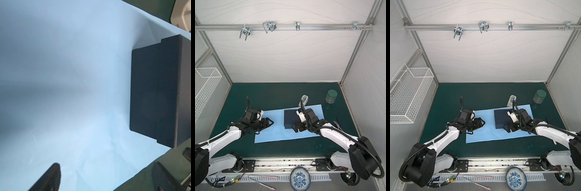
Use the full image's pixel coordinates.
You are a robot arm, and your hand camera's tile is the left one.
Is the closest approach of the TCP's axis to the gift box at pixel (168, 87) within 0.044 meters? no
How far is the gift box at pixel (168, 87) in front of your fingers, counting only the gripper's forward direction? 8.6 centimeters
